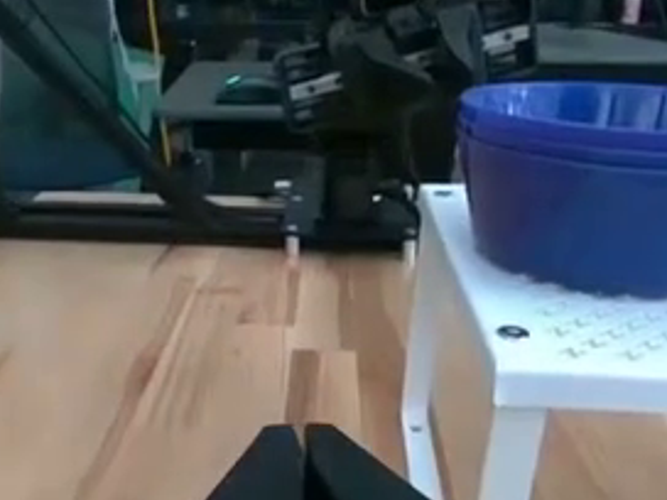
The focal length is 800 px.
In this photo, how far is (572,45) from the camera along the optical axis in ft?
4.579

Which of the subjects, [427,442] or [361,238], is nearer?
[427,442]

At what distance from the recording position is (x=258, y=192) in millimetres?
919

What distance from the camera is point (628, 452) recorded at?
1.483ft

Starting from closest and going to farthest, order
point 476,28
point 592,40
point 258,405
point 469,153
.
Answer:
point 469,153
point 258,405
point 476,28
point 592,40

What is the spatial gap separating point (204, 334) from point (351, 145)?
0.839 ft

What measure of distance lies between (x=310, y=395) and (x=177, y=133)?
74.3 centimetres

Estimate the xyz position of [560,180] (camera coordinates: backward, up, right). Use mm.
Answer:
(-286, 23, 75)

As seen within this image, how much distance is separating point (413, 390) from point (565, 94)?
18.7cm

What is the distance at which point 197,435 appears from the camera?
1.445 ft

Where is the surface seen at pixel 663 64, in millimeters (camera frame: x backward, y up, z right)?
(-1238, 260, 463)

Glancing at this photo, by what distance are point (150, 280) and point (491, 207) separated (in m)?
0.420

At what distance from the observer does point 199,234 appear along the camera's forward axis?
777 mm

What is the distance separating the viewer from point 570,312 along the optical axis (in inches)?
10.68

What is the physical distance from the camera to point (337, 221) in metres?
0.776

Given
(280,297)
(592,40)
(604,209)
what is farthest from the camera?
(592,40)

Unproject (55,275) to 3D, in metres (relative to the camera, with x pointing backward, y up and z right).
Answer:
(-0.672, -0.022, -0.243)

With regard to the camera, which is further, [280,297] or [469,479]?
[280,297]

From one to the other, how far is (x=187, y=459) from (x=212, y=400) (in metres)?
0.065

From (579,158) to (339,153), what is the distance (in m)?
0.477

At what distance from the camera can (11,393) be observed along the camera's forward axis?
0.473 meters

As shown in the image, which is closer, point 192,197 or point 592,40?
point 192,197

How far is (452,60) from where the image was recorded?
0.571m
